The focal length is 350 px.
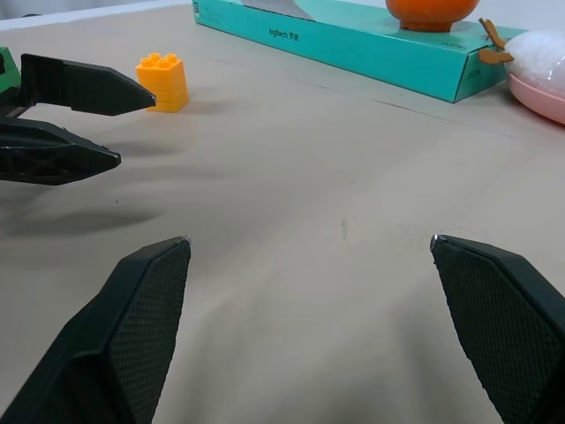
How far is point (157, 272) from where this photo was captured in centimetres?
7.6

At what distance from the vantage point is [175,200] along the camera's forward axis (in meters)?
0.198

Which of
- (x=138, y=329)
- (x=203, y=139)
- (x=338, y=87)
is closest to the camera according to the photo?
(x=138, y=329)

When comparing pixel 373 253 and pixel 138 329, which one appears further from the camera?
pixel 373 253

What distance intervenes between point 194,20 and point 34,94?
472 mm

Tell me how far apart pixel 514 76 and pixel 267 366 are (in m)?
0.328

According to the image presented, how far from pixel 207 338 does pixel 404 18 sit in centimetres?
38.6

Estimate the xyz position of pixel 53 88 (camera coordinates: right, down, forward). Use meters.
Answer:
(-0.134, -0.073, 0.206)

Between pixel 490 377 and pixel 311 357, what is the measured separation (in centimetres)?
6.3

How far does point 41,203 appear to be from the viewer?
0.640 ft

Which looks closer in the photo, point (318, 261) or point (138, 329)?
point (138, 329)

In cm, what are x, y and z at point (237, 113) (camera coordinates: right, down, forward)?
(-3.5, -8.3, 29.8)

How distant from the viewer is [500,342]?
2.76 inches

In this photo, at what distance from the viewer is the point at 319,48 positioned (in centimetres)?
41.8

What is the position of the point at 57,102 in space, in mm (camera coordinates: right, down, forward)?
(-135, -67, 212)

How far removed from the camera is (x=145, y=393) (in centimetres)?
6.5

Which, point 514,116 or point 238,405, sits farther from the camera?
point 514,116

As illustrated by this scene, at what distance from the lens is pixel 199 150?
0.806 feet

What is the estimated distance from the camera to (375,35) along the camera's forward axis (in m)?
0.360

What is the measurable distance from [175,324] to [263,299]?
2.48 inches

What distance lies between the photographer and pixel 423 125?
27.1 centimetres

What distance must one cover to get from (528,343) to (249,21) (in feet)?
1.726

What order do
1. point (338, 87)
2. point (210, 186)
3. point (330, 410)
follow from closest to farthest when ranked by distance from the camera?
point (330, 410) → point (210, 186) → point (338, 87)
